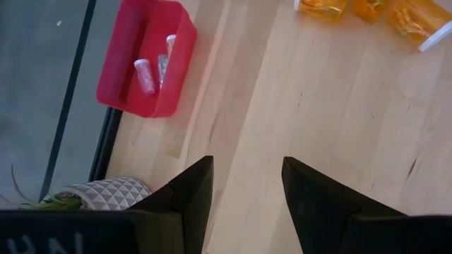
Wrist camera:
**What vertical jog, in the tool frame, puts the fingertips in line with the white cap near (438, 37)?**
6.7 centimetres up

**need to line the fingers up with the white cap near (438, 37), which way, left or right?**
right

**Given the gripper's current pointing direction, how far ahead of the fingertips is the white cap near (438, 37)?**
20.6 centimetres

